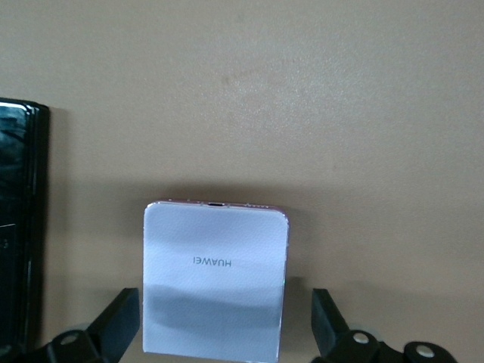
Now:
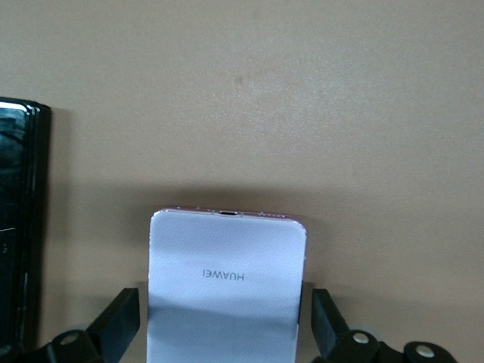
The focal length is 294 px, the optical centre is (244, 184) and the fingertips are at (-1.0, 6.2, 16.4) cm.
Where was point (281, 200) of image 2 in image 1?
[266, 192]
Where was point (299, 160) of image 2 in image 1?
[283, 155]
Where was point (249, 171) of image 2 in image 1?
[236, 165]
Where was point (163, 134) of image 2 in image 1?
[155, 132]
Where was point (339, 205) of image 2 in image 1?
[321, 196]
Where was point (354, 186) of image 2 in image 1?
[334, 178]
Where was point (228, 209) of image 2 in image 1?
[216, 201]
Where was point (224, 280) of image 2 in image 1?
[213, 266]
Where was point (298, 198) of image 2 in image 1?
[282, 190]
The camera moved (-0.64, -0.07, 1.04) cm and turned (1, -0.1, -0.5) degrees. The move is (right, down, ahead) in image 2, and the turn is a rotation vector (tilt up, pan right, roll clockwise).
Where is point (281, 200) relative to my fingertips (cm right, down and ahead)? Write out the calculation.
Match in image 1: (266, 192)
Lens distortion: small
Corrected for the turn = (266, 192) rotated by (-1, 0.1, 0.5) degrees = (266, 197)
Disparity in x = 266 - 281 = -15 px
Pixels from centre = 266 - 244 = 22 px
Depth = (focal length * move right - pixels from centre * move ahead) / disparity = (294 * (-0.64) - 22 * 1.04) / (-15) = (-188.16 - 22.88) / (-15) = -211.04 / (-15) = 14.1 cm
Right of the camera = (x - centre x) * depth / focal length = (281 - 244) * 14.1 / 294 = 1.8 cm
Down from the camera = (y - centre y) * depth / focal length = (200 - 184) * 14.1 / 294 = 0.8 cm
Offset = (right, down, depth) - fingertips = (1.8, 0.8, 14.1) - (-1.0, 6.2, 16.4) = (2.8, -5.4, -2.3) cm
Is that point where the fingertips would close? no
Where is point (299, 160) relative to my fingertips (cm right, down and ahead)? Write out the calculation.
Match in image 1: (283, 155)
Lens distortion: small
Corrected for the turn = (283, 155) rotated by (-1, 0.1, 0.5) degrees = (284, 161)
Disparity in x = 284 - 299 = -15 px
Pixels from centre = 284 - 244 = 40 px
Depth = (focal length * move right - pixels from centre * move ahead) / disparity = (294 * (-0.64) - 40 * 1.04) / (-15) = (-188.16 - 41.6) / (-15) = -229.76 / (-15) = 15.3 cm
Right of the camera = (x - centre x) * depth / focal length = (299 - 244) * 15.3 / 294 = 2.9 cm
Down from the camera = (y - centre y) * depth / focal length = (160 - 184) * 15.3 / 294 = -1.2 cm
Offset = (right, down, depth) - fingertips = (2.9, -1.2, 15.3) - (-1.0, 6.2, 16.4) = (3.9, -7.4, -1.1) cm
Is that point where the fingertips would close? no
